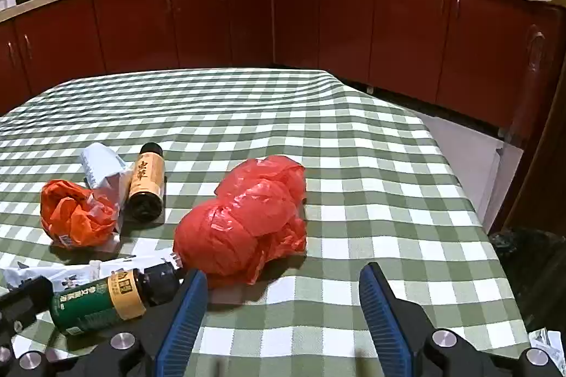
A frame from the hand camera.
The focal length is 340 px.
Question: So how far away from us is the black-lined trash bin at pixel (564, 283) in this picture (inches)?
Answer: It's 10.3 inches away.

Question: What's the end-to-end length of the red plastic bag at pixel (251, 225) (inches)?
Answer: around 3.0 inches

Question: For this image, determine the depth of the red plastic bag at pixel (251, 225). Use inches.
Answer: 6.1 inches from the camera.

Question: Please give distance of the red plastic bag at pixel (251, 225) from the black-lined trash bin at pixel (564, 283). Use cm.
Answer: It's about 35.2 centimetres.

